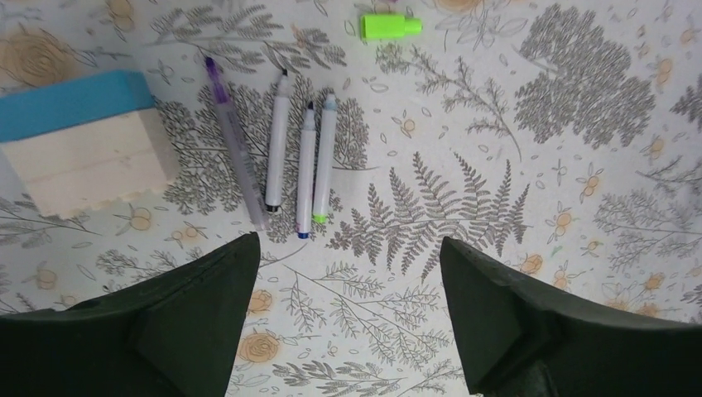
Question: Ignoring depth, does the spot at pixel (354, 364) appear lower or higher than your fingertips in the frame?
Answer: Lower.

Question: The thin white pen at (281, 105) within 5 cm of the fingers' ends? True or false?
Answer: False.

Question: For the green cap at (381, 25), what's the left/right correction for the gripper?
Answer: 1.8 cm right.

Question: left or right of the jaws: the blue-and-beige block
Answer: Left.

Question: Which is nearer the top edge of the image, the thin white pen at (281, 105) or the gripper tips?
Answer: The thin white pen at (281, 105).

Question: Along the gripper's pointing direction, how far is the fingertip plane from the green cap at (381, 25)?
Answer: 12.6 cm.

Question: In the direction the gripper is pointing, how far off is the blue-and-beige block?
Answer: 5.0 cm.

